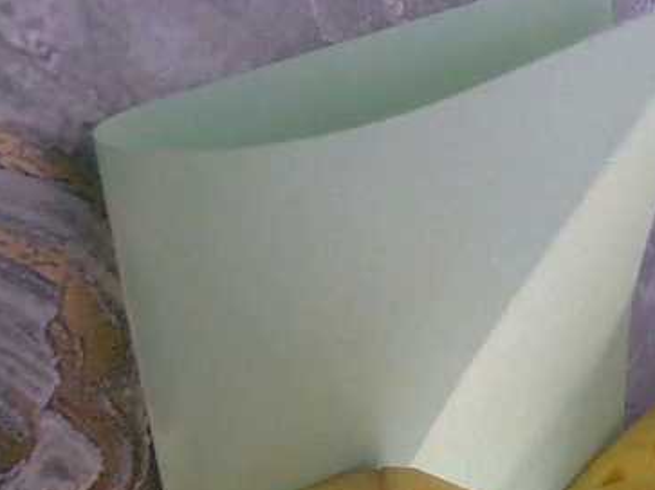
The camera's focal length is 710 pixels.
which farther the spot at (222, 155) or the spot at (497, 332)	The spot at (497, 332).
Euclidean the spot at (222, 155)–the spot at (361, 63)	22 millimeters.
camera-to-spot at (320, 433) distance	85 millimeters.
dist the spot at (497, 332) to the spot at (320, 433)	35 millimeters.
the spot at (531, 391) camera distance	117 millimeters.
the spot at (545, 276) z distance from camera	112 millimeters.
